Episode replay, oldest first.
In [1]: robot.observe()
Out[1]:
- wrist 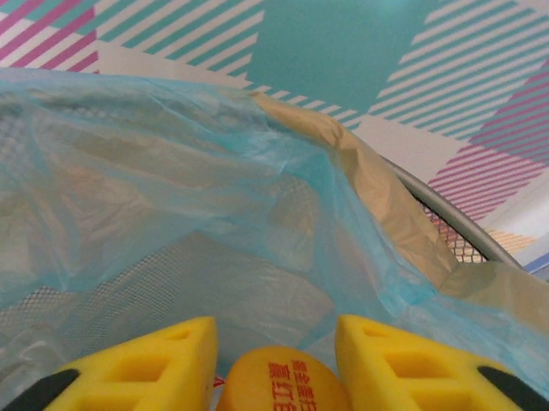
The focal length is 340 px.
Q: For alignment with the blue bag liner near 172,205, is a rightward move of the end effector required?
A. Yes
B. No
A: B
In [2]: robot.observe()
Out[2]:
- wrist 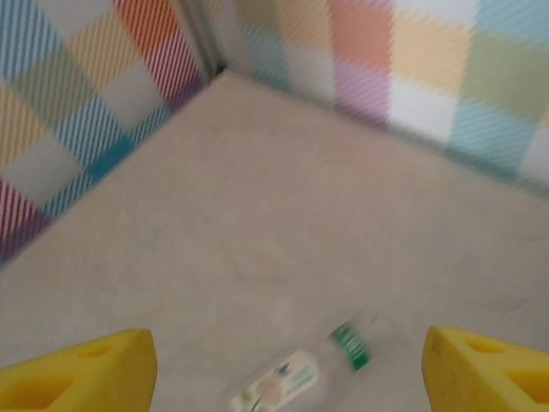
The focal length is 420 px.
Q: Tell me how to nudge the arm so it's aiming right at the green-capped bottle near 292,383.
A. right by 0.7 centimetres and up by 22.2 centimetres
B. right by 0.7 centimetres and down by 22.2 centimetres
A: B
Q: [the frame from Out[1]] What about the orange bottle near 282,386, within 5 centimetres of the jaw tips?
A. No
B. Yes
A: B
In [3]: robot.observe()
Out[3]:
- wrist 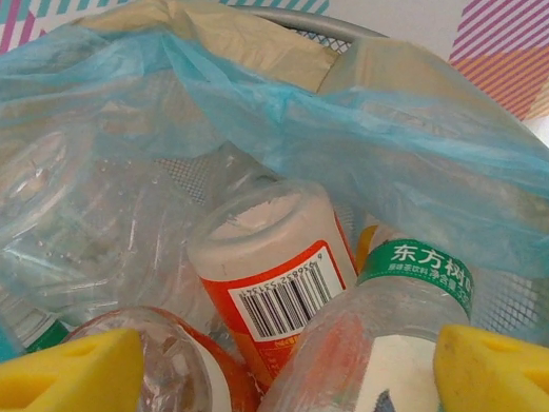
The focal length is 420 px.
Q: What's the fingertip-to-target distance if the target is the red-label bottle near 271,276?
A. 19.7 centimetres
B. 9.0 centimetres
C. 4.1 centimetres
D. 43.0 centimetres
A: C
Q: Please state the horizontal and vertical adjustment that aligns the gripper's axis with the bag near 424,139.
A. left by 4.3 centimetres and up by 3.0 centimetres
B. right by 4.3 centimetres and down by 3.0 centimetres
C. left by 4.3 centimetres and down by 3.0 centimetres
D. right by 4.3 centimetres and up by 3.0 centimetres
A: D
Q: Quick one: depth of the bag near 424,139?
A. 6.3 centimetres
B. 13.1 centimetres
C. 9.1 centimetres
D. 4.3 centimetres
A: B
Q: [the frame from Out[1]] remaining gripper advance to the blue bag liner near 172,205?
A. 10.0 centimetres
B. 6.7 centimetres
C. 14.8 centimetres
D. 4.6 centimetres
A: D
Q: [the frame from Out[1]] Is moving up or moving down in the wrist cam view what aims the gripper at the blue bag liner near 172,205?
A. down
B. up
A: B
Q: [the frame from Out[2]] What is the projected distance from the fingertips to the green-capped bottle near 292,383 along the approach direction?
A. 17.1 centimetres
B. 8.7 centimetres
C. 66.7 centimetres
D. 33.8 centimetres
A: A
